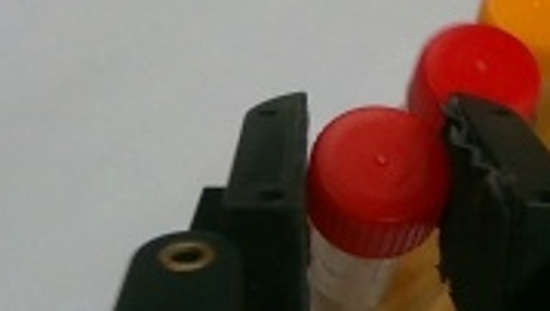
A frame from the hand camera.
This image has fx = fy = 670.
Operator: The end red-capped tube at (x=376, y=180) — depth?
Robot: Approx. 8.7 cm
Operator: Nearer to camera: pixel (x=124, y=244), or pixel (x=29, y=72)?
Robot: Pixel (x=124, y=244)
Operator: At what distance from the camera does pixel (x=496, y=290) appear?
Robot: Approx. 7.4 cm
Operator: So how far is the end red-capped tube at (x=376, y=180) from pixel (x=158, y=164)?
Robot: Approx. 17.9 cm
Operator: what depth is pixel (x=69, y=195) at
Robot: Approx. 24.9 cm
